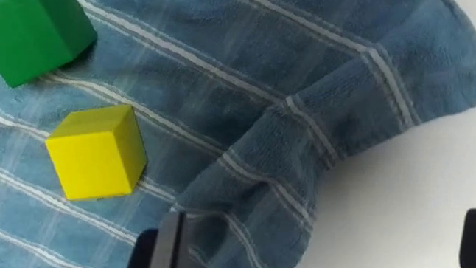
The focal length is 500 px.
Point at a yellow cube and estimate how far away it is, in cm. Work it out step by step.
Location: (95, 156)
Opposite edges: (52, 162), (143, 146)
Size in the image = sqrt((143 - 52)^2 + (162 - 146)^2) = 92 px
Actual size ≈ 6.6 cm
Depth = focal length * actual size / size in the image = 500 * 6.6 / 92 = 35.9 cm
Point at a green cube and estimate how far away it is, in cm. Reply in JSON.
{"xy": [32, 30], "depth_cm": 30.2}
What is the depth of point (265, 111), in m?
0.33
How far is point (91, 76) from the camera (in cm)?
36.1
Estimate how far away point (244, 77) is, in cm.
35.3
